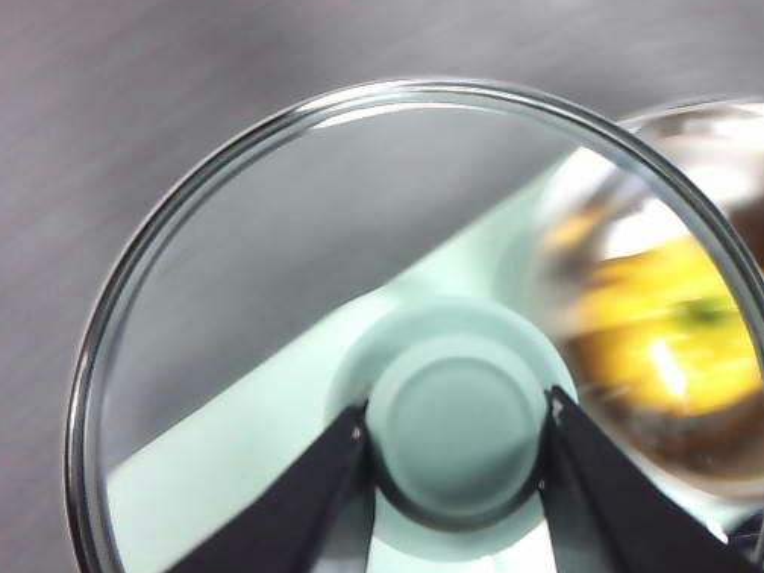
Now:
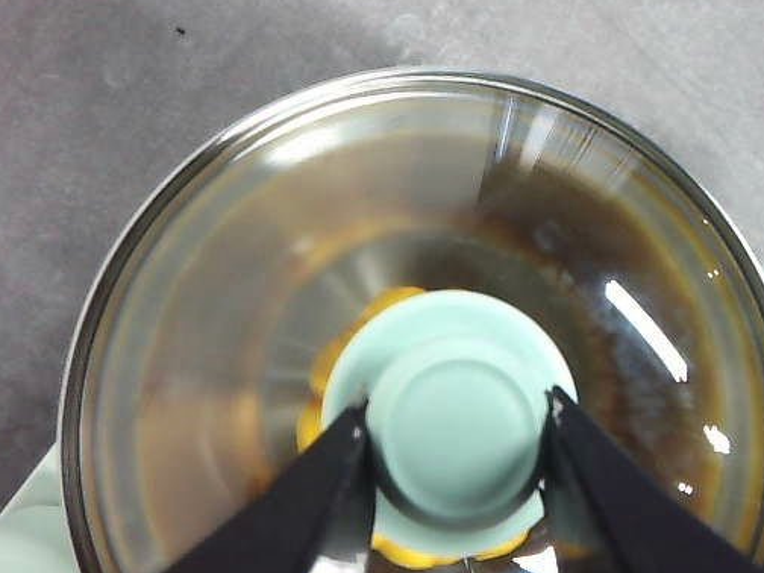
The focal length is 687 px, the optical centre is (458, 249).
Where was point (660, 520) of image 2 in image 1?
on the gripper
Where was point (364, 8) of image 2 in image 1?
[658, 61]
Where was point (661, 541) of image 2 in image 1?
on the gripper
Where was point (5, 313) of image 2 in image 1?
[369, 184]
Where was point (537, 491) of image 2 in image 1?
moved
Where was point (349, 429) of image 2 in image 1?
on the gripper
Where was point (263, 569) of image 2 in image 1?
on the gripper
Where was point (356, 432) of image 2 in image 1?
on the gripper
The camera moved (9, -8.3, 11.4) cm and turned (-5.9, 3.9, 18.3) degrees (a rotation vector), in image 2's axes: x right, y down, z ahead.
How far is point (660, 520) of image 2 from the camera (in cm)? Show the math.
Match in image 1: it moves with the camera, so can't triangulate
Depth by eye ≈ 8.0 cm
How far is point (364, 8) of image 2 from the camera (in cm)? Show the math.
Match in image 1: (658, 61)
Lens distortion: small
Without the rotation = (658, 61) rotated by (5.9, -3.9, -18.3) degrees = (534, -61)
Parallax in x = 534 - 364 = 170 px
Pixels from centre = 534 - 458 = 76 px
Depth = (focal length * move right - pixels from centre * move ahead) / parallax = (687 * 9 - 76 * 11.4) / 170 = (6183 - 866.4) / 170 = 5316.6 / 170 = 31.3 cm
